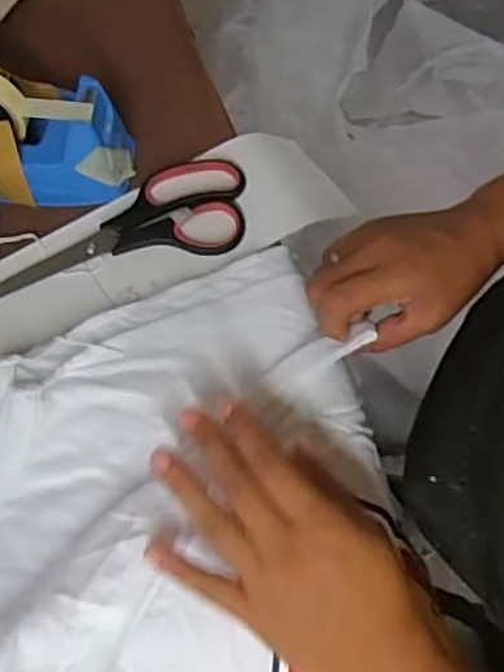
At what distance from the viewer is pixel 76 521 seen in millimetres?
399

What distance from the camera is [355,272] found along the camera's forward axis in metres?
0.42

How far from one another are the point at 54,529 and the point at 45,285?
6.04 inches

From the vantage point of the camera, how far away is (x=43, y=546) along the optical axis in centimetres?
39.4

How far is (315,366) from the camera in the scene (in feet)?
1.41

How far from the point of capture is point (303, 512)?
0.34m

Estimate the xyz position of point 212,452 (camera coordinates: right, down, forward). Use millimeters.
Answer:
(-20, 56, 361)

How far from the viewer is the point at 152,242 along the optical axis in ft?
1.54

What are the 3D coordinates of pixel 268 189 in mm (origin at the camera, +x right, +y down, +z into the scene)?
(11, -100, 490)

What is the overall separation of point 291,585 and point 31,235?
0.28m

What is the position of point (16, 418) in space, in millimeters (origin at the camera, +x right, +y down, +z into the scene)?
(-134, 46, 414)

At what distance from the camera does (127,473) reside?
407 mm

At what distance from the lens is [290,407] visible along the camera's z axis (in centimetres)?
41.5

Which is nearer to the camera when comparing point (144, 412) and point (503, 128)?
point (144, 412)

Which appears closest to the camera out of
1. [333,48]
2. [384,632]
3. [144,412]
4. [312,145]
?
[384,632]

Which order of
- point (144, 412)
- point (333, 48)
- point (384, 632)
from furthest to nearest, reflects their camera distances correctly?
1. point (333, 48)
2. point (144, 412)
3. point (384, 632)

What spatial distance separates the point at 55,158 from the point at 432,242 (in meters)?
0.23

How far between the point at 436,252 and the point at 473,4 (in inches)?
22.76

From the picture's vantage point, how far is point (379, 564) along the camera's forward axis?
1.083ft

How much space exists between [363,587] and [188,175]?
0.924ft

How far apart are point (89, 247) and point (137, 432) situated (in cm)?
13.2

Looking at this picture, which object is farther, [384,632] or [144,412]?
[144,412]
